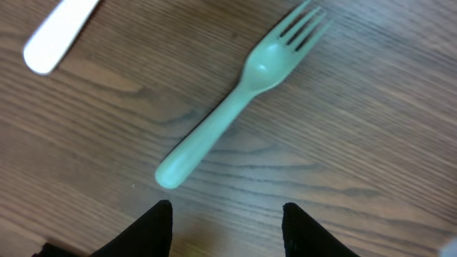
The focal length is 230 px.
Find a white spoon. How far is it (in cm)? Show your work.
Position in the image: (48, 45)
Endpoints: (45, 20), (73, 41)
Apparent size = √((73 − 45)² + (41 − 20)²) = 35 px
True size ≈ 2.2 cm
Distance from the camera = focal length × true size ÷ apparent size = 230 × 2.2 ÷ 35 = 14.5 cm
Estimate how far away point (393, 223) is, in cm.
17.0
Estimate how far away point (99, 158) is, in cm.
19.1
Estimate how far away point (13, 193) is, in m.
0.223
